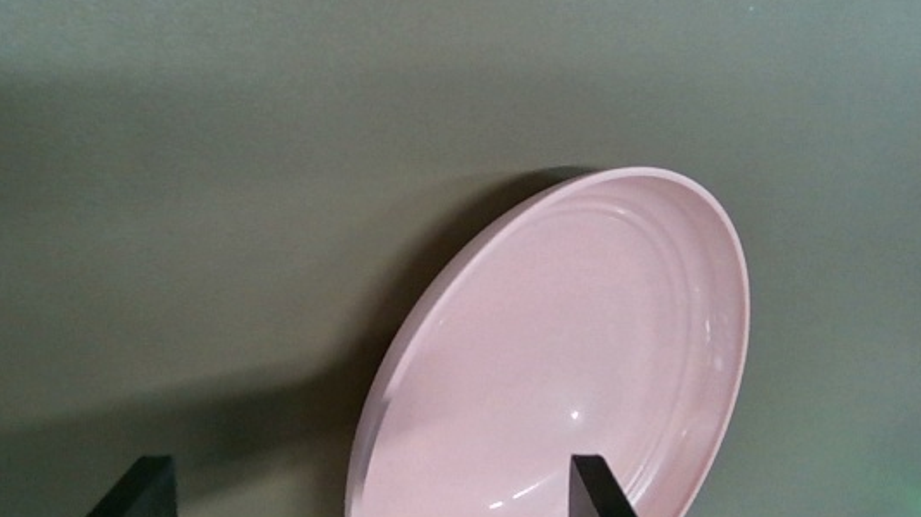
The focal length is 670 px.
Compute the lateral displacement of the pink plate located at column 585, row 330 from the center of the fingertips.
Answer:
Right: 7.7 cm
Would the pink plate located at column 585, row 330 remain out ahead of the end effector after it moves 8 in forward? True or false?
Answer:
False
